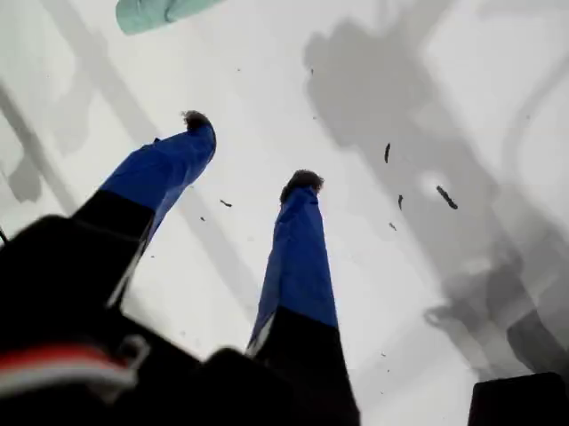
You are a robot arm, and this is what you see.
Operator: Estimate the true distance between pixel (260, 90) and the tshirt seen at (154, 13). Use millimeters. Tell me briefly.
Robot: I get 89 millimeters.
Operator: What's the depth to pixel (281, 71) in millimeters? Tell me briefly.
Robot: The camera is 261 millimeters from pixel (281, 71).
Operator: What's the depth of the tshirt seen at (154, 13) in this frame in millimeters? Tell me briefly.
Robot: About 288 millimeters from the camera.
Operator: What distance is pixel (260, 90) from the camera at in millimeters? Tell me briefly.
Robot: About 274 millimeters.
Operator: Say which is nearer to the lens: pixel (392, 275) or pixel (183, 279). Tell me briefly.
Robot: The nearer one is pixel (392, 275).
